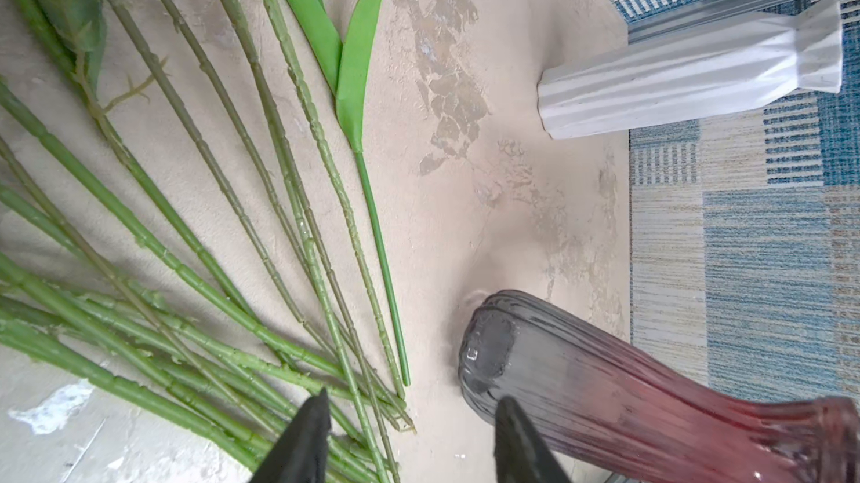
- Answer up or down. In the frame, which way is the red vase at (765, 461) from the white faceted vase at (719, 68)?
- down
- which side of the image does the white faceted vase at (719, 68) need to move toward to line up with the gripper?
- left
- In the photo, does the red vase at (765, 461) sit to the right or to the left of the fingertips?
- right
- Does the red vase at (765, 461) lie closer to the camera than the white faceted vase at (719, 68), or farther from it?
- closer
